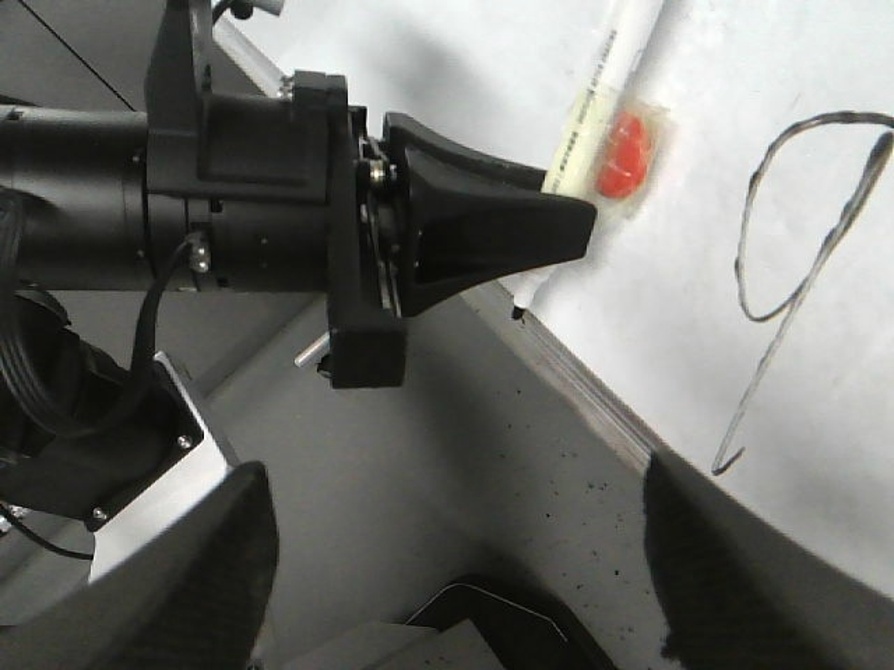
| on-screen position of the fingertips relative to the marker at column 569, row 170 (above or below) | below |
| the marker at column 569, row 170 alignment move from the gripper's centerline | right: 1.6 inches, up: 1.5 inches |
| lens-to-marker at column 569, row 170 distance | 9.1 inches |
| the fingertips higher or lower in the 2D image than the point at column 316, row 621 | higher |
